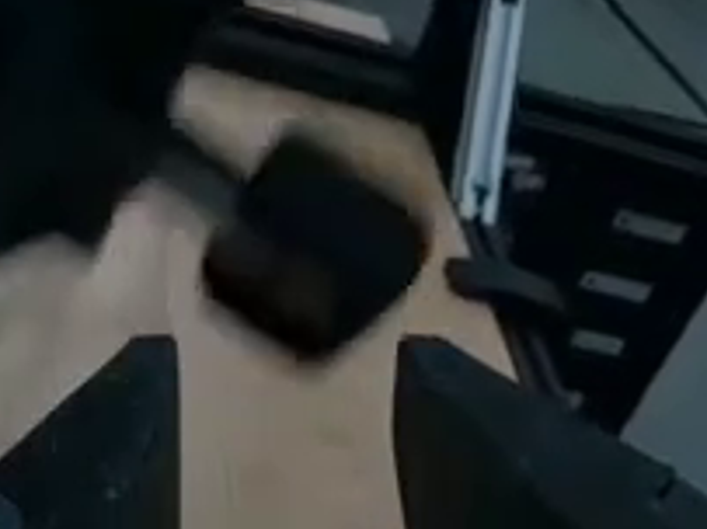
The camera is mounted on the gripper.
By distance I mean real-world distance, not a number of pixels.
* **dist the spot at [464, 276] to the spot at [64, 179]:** 32.5 centimeters
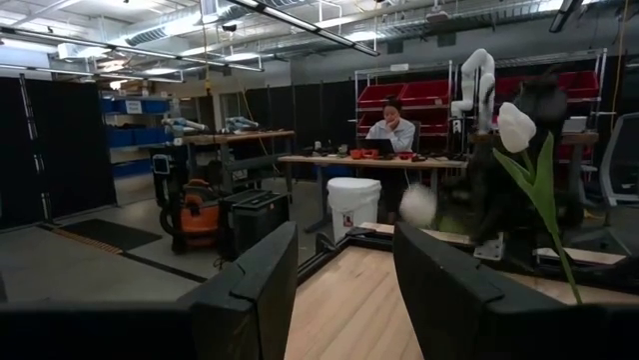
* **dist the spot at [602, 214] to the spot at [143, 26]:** 585.7 centimeters
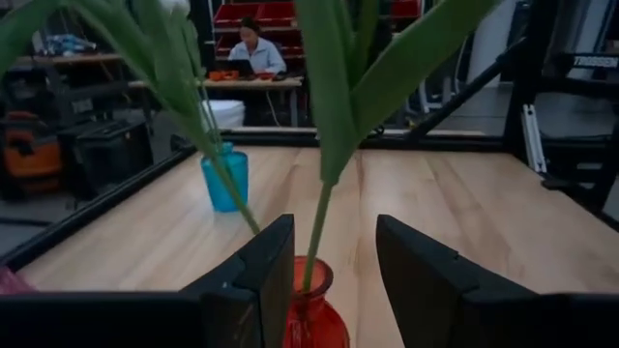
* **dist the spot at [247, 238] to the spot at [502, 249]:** 32.1 centimeters
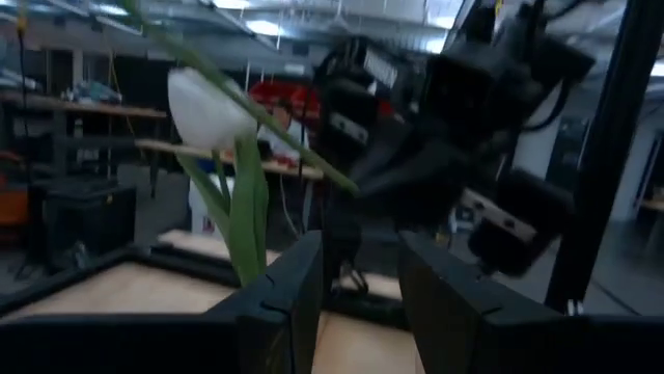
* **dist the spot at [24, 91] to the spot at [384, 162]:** 376.6 centimeters
